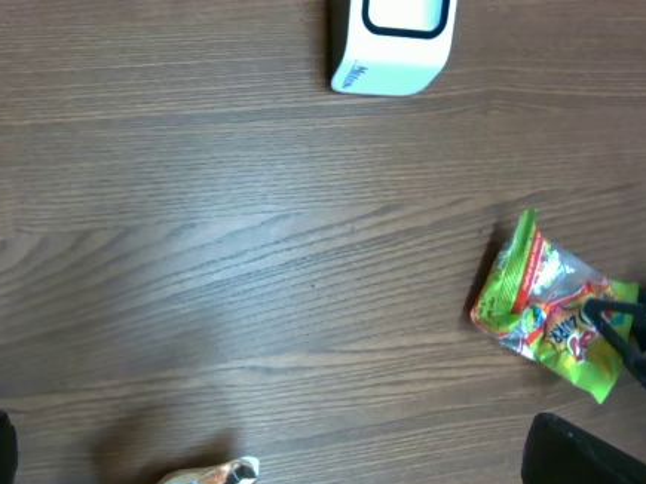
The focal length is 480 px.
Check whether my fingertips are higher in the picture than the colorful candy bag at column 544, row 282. No
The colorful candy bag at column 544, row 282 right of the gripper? Yes
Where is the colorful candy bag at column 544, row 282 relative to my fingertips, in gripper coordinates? 266 mm right; 140 mm down; 333 mm forward
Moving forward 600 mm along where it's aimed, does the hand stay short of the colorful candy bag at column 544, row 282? No
